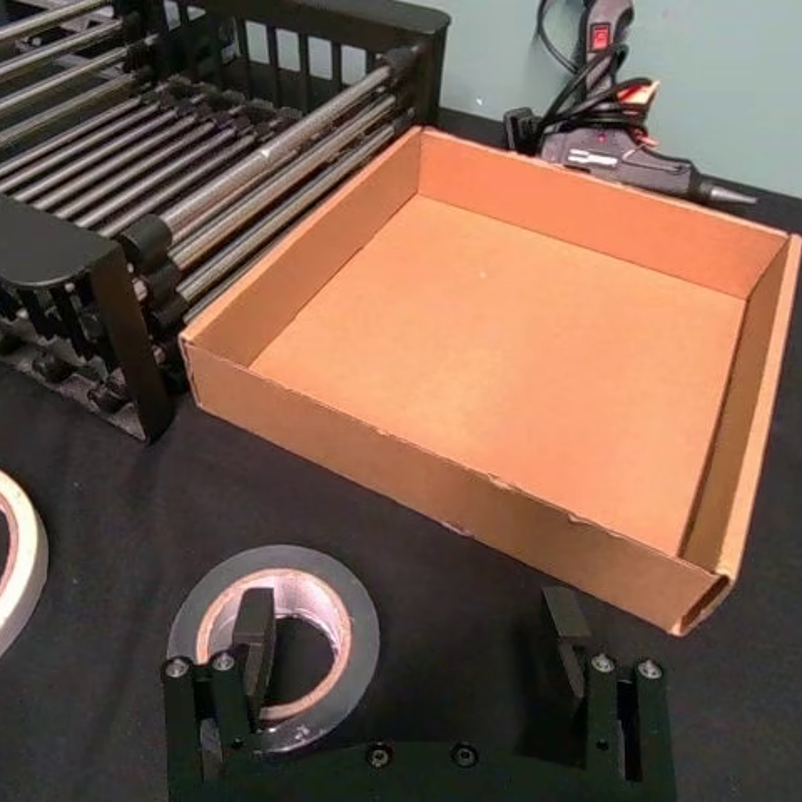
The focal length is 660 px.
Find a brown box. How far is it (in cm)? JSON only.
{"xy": [532, 350], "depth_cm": 30.0}
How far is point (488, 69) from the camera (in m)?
0.437
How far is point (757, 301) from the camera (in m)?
0.305
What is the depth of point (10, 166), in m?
0.373
